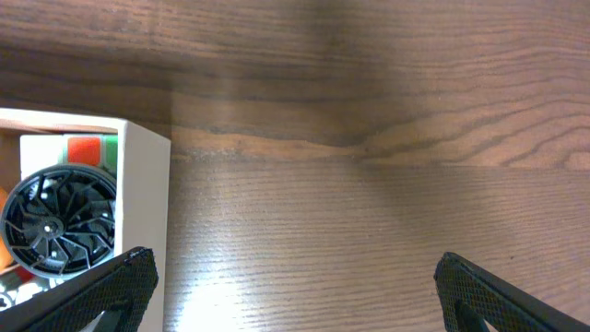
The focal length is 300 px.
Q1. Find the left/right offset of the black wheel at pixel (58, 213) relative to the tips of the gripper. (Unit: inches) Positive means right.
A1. -4.1

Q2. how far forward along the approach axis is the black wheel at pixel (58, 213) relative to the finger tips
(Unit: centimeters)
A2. 3.8

